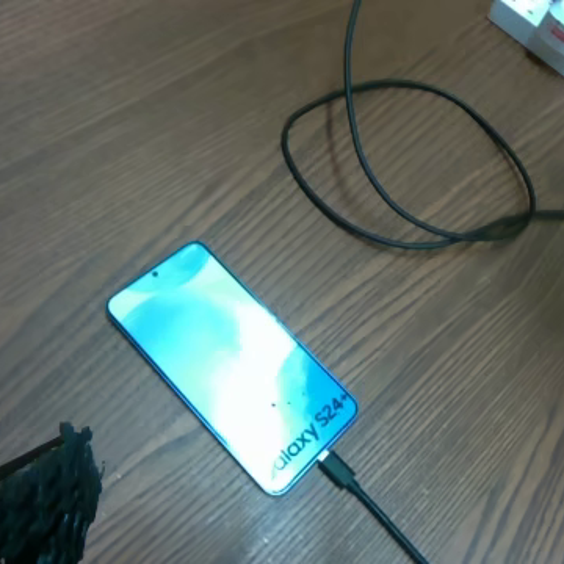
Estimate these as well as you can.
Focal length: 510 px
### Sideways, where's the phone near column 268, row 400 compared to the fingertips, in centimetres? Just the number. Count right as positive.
-4.3

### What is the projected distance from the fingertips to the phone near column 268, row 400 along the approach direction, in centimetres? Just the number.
17.3

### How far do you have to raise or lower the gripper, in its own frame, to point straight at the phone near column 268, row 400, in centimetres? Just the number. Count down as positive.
12.5

